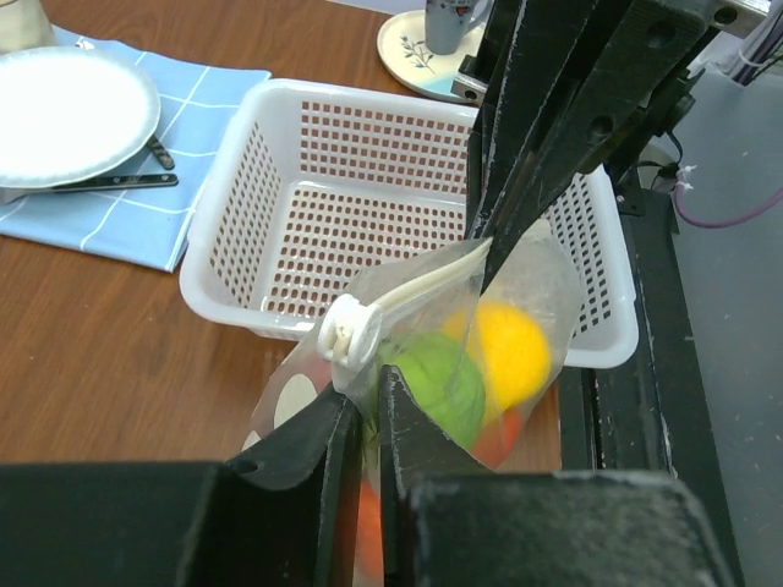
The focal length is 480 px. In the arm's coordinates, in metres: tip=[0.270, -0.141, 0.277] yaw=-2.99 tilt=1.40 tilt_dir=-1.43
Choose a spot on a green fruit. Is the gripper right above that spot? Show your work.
Green fruit: pixel (444, 379)
Going straight down, the gripper lands at: (373, 376)
Error right in the image ≈ 0.033 m
Error up in the image ≈ 0.020 m
Image right, in the arm's axes = (cos(yaw), sin(yaw)) = (cos(-2.99), sin(-2.99)) = (-0.989, -0.151)
Image up, in the arm's axes = (-sin(yaw), cos(yaw)) = (0.151, -0.989)
Move = error right × image right + error up × image up = 0.033 × (-0.989, -0.151) + 0.020 × (0.151, -0.989) = (-0.030, -0.025) m
Target = tip + move = (0.270, -0.141) + (-0.030, -0.025) = (0.240, -0.166) m
Distance to move = √((-0.030)² + (-0.025)²) = 0.039 m
Lined up (within 0.02 m)? 0.039 ≥ 0.02, so no
